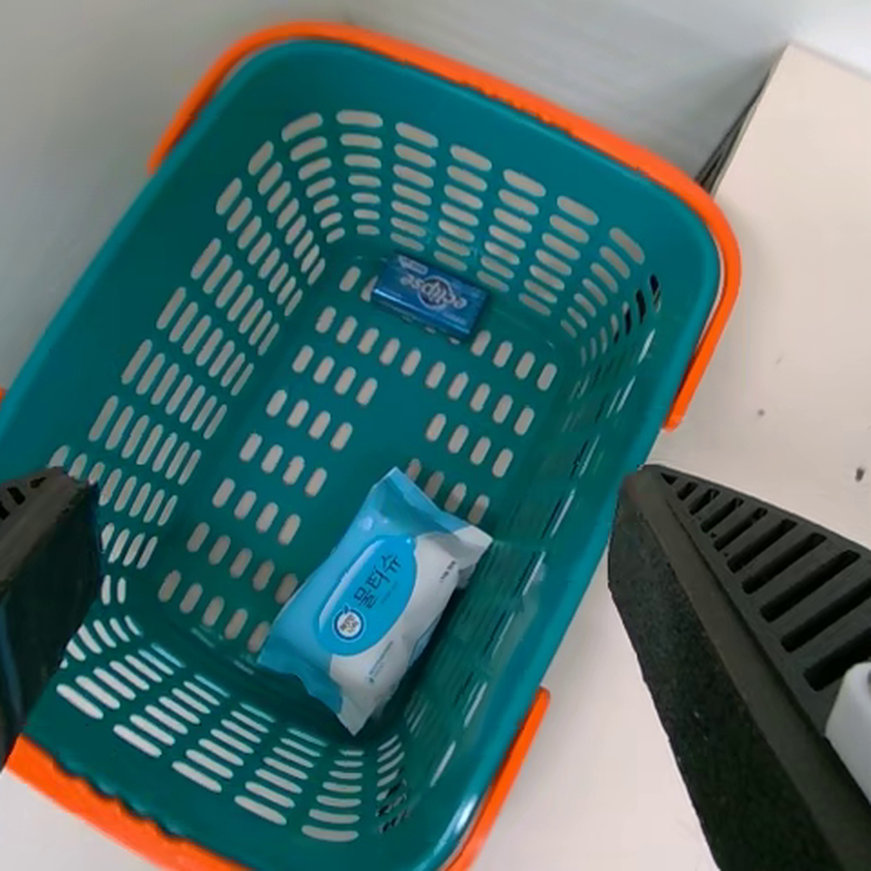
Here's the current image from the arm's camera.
<question>Width of the wet wipes pack at x=376, y=597 please.
A) 5.6 cm B) 8.2 cm</question>
<answer>B</answer>
<question>Camera distance of the wet wipes pack at x=376, y=597?
A) 84.1 cm B) 43.3 cm</question>
<answer>B</answer>
<question>Compute the real length of the wet wipes pack at x=376, y=597.
A) 14.1 cm B) 24.8 cm</question>
<answer>A</answer>
